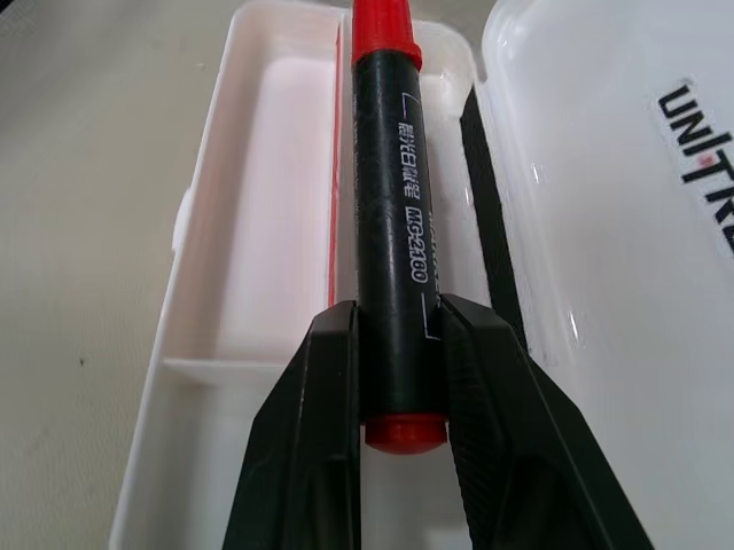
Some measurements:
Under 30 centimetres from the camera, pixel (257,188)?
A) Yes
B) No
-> A
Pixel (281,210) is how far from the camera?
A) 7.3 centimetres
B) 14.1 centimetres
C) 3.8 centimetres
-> B
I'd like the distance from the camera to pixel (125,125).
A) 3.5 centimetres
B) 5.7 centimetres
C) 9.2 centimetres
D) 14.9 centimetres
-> D
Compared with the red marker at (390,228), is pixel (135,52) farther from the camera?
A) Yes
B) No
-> A
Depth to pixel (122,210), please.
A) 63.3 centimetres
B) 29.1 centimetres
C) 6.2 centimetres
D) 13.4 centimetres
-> D
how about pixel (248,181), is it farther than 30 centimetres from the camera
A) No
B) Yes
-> A
